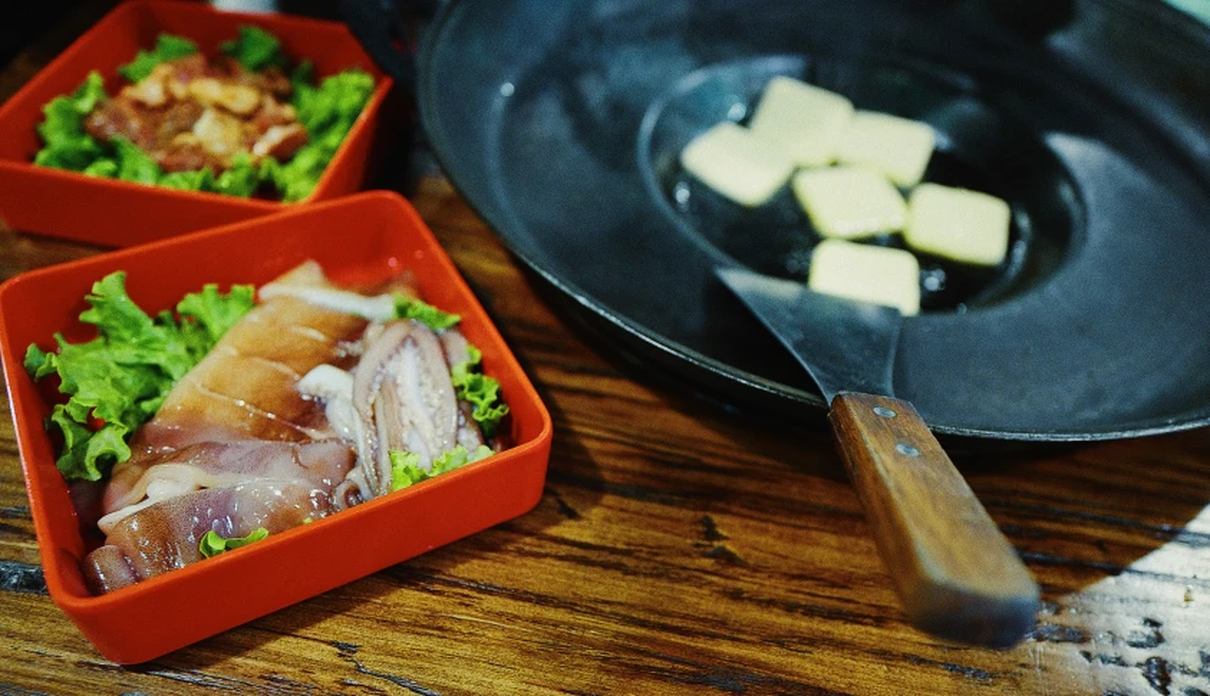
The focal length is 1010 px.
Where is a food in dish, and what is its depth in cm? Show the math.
Position in the image: (263, 414)
Opposite edges: (61, 461), (478, 362)
Apparent size = √((478 − 61)² + (461 − 362)²) = 429 px
True size ≈ 12.1 cm
Depth = focal length × true size / apparent size = 1010 × 12.1 / 429 = 28.5 cm
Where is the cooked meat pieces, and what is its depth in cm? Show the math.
Position in the image: (203, 115)
Opposite edges: (91, 115), (297, 118)
Apparent size = √((297 − 91)² + (118 − 115)²) = 206 px
True size ≈ 8.0 cm
Depth = focal length × true size / apparent size = 1010 × 8.0 / 206 = 39.2 cm
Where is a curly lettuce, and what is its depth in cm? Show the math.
Position in the image: (244, 172)
Opposite edges: (43, 138), (362, 109)
Apparent size = √((362 − 43)² + (138 − 109)²) = 320 px
True size ≈ 12.0 cm
Depth = focal length × true size / apparent size = 1010 × 12.0 / 320 = 37.9 cm
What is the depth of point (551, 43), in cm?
43.4
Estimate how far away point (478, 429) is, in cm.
28.9
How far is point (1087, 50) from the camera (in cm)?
45.9
